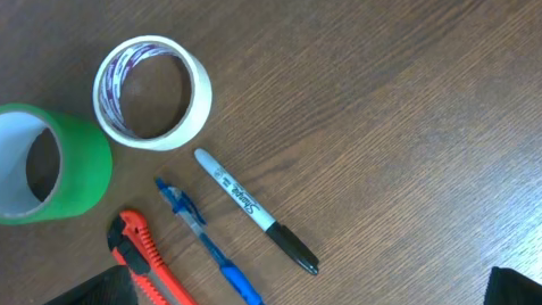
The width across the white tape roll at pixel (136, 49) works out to 9 centimeters.
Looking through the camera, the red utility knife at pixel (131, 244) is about 30 centimeters away.
